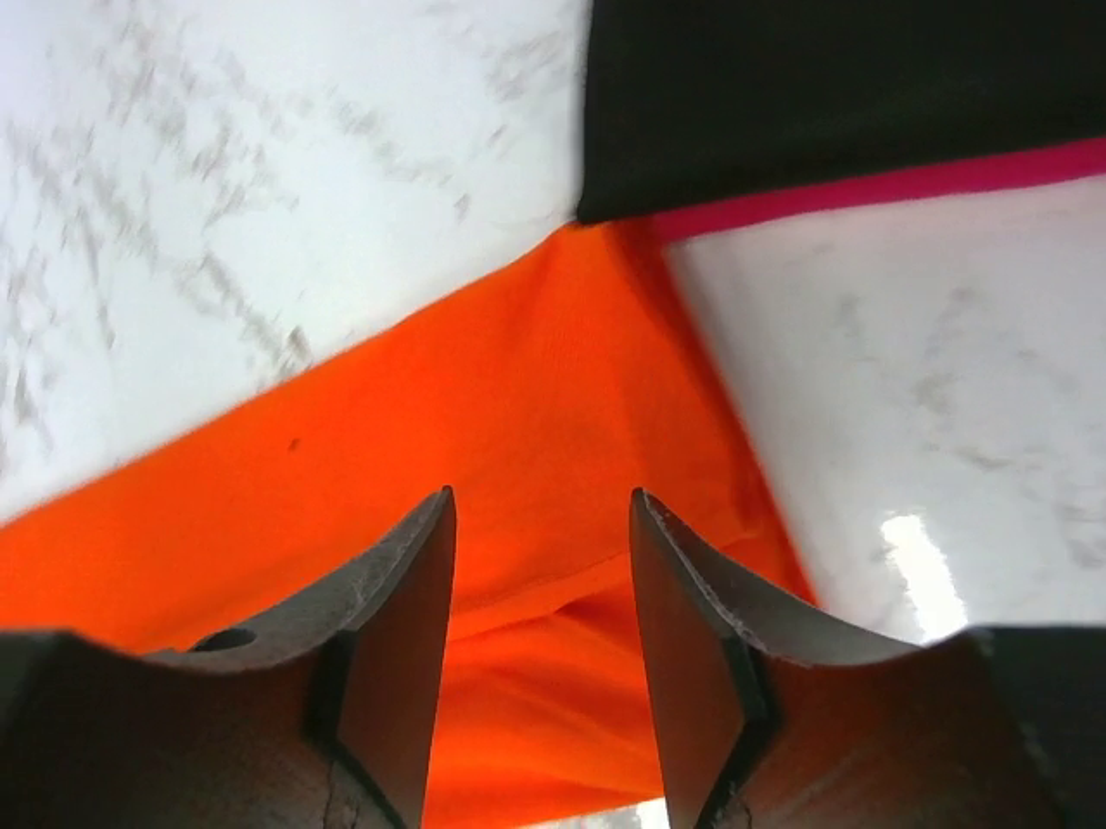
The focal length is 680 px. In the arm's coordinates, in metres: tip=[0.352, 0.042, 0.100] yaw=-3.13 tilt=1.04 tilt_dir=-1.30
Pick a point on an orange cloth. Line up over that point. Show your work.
Orange cloth: pixel (555, 389)
Going straight down, the gripper lands at: (642, 505)
Offset right in the image ≈ -0.030 m
Offset up in the image ≈ 0.040 m
Image right, in the arm's axes = (cos(yaw), sin(yaw)) = (cos(-3.13), sin(-3.13)) = (-1.000, -0.012)
Image up, in the arm's axes = (-sin(yaw), cos(yaw)) = (0.012, -1.000)
Move = offset right × image right + offset up × image up = -0.030 × (-1.000, -0.012) + 0.040 × (0.012, -1.000) = (0.030, -0.040) m
Goal = tip + move = (0.352, 0.042) + (0.030, -0.040) = (0.382, 0.002) m
Length of the move = √(0.030² + (-0.040)²) = 0.050 m
Lined up to begin with (within 0.02 m)? 0.050 ≥ 0.02, so no
